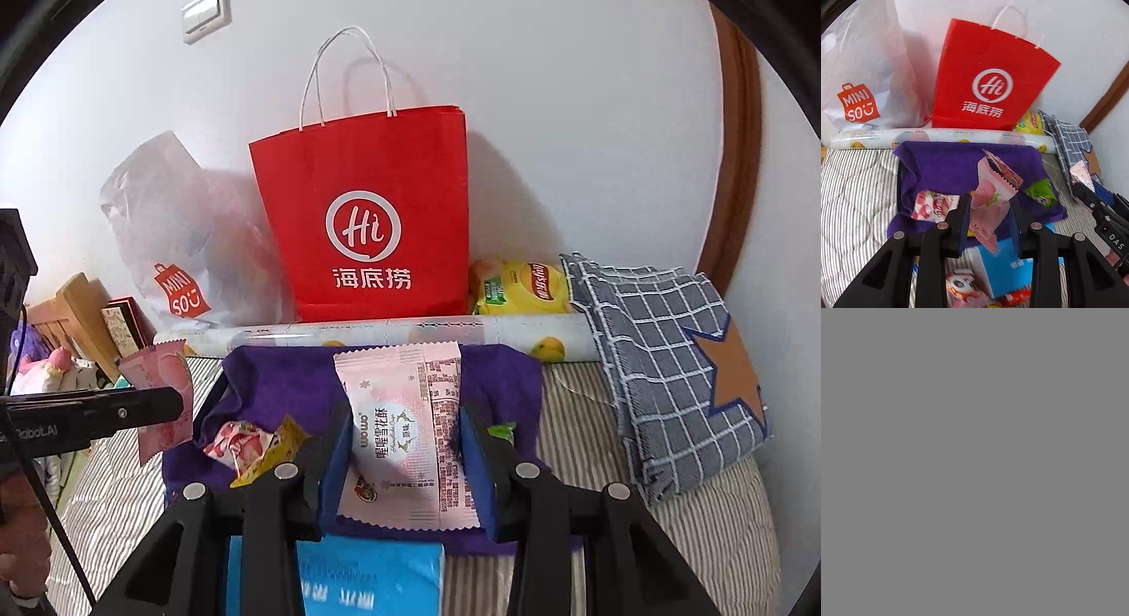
Q: Would you say the purple cloth seen at (x=948, y=170) sits under 40 cm away from the camera?
A: Yes
Q: Kindly provide the distance between the purple cloth seen at (x=948, y=170) and the spot at pixel (x=978, y=94). A rough figure will do.
A: The purple cloth seen at (x=948, y=170) and the spot at pixel (x=978, y=94) sit about 17 cm from each other.
Q: what depth is the long red stick pack seen at (x=1005, y=171) at
A rough figure will do.
A: Looking through the camera, the long red stick pack seen at (x=1005, y=171) is about 32 cm away.
Q: Distance of the green bag seen at (x=1041, y=193) from the lens? A rough figure will do.
A: Seen from the camera, the green bag seen at (x=1041, y=193) lies at a depth of 28 cm.
